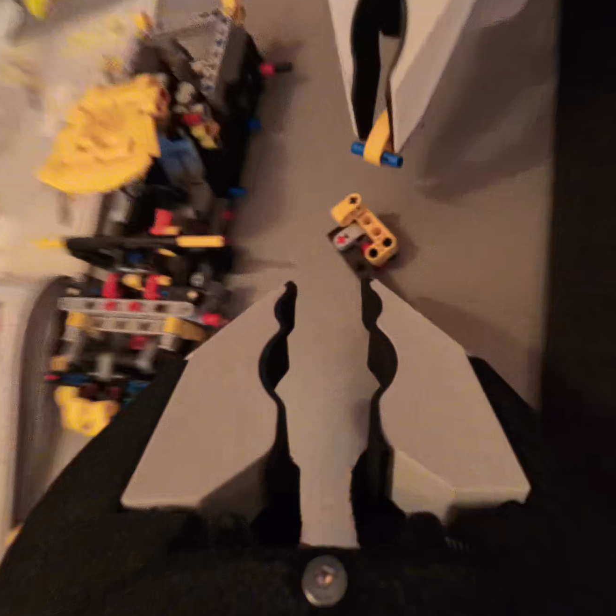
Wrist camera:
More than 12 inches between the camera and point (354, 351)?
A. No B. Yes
A.
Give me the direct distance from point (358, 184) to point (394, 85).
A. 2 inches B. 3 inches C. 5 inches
B.
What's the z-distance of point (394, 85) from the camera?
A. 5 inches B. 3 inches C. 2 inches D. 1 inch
A.
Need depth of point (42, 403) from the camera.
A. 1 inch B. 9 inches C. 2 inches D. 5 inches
B.
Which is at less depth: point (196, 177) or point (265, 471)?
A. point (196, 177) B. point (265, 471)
B.
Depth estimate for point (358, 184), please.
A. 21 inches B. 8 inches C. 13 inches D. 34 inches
B.
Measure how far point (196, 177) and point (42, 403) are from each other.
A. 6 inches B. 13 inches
A.
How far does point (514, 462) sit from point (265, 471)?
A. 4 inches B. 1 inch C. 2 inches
C.
